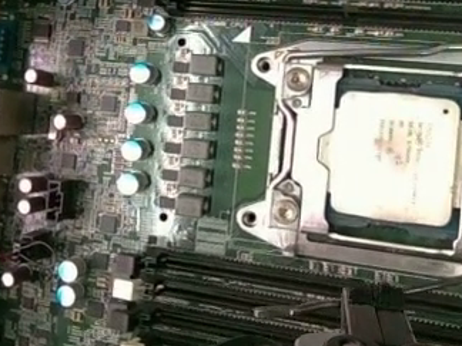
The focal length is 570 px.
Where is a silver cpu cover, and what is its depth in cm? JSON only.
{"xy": [388, 154], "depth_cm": 18.6}
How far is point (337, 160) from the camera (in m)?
0.191
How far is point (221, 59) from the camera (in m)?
0.210
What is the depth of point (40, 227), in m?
0.224
